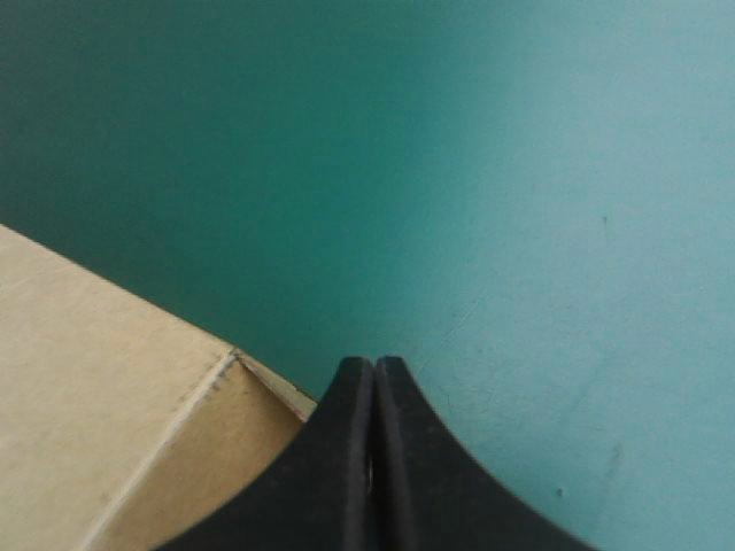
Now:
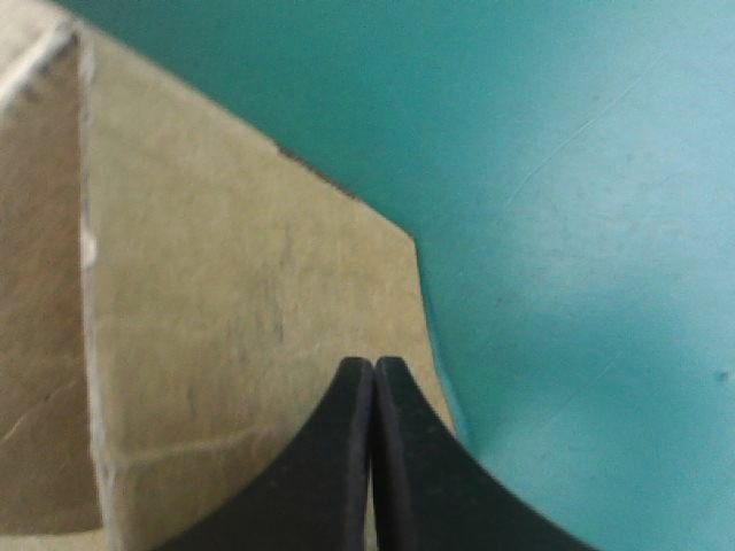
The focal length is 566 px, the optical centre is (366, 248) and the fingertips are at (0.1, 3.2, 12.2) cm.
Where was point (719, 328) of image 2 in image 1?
[555, 461]
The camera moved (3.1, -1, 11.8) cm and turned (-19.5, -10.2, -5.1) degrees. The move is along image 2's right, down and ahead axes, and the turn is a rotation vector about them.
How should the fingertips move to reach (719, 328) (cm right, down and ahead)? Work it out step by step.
In image 1: (555, 461)
Lens distortion: small
Corrected for the turn = (555, 461) rotated by (19.5, 10.2, 5.1) degrees = (645, 287)
Shift in x = 645 − 719 = -74 px
Pixels from centre = 645 − 366 = 279 px
Depth = (focal length × move right − pixels from centre × move ahead) ÷ shift = (566 × 3.1 − 279 × 11.8) ÷ (-74) = (1754.6 − 3292.2) ÷ (-74) = -1537.6 ÷ (-74) = 20.8 cm
Right of the camera ≈ 12.8 cm
Down from the camera ≈ 2.9 cm
Offset = (right, down, depth) − fingertips = (12.8, 2.9, 20.8) − (0.1, 3.2, 12.2) = (12.7, -0.3, 8.6) cm
Is that point where the fingertips would close? no
